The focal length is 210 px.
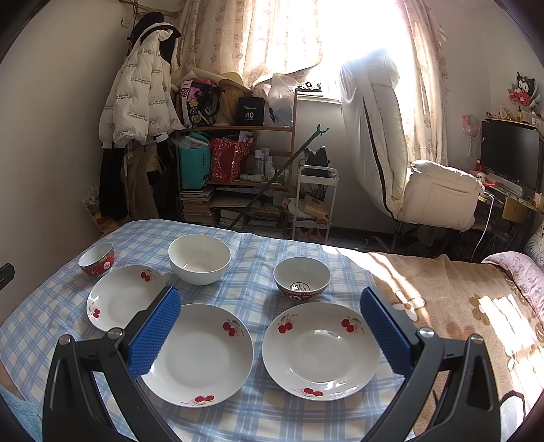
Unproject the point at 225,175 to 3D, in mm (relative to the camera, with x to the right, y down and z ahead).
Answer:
(-261, -260, 1161)

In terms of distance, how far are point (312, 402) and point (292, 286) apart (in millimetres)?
248

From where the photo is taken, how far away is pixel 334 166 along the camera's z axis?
1.336 meters

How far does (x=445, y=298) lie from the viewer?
36.2 centimetres

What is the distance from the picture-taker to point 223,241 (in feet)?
1.909

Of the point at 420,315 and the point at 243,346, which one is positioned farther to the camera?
the point at 420,315

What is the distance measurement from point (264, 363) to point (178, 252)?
298 mm

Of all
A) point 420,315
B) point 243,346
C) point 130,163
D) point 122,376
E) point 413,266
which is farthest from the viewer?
point 130,163

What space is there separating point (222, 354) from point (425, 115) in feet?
4.546

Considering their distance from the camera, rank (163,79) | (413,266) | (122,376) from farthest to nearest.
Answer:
(163,79), (413,266), (122,376)

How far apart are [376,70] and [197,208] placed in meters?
1.175

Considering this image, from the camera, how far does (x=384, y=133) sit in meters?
0.656

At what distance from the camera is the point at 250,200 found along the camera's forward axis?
4.118 feet

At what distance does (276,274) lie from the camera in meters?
0.417

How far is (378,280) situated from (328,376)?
28.4 centimetres

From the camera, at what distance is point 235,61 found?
1073 millimetres

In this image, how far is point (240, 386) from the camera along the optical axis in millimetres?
207

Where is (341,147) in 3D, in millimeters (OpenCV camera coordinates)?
(449, -475, 1261)

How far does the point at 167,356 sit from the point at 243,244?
371mm

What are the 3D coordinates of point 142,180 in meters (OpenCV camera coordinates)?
(-0.770, -0.246, 1.079)

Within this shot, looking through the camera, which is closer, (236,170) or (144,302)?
(144,302)

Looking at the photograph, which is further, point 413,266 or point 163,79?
point 163,79

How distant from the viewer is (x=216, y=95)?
1.022 metres
